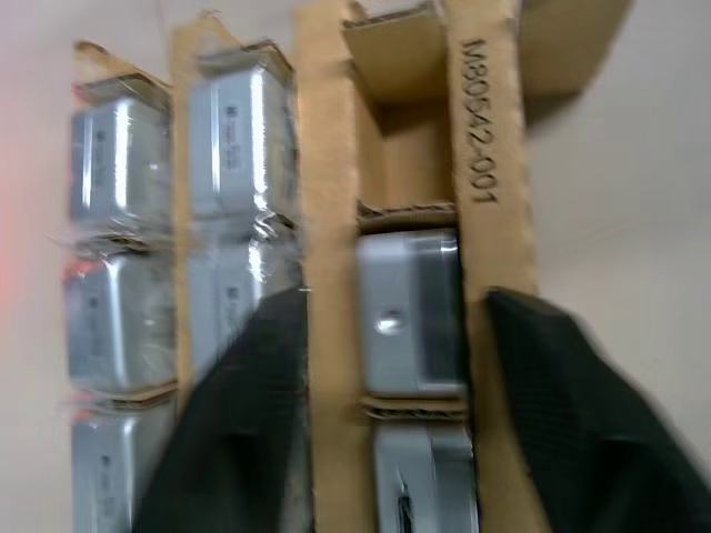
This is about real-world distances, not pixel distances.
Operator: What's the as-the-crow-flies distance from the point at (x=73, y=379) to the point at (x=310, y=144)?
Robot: about 0.098 metres
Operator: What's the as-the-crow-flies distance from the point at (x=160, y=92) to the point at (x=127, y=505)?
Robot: about 0.123 metres
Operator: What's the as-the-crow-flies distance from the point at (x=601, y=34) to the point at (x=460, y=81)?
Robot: about 0.039 metres
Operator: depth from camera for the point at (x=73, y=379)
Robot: about 0.128 metres
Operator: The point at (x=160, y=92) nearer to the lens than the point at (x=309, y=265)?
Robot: no
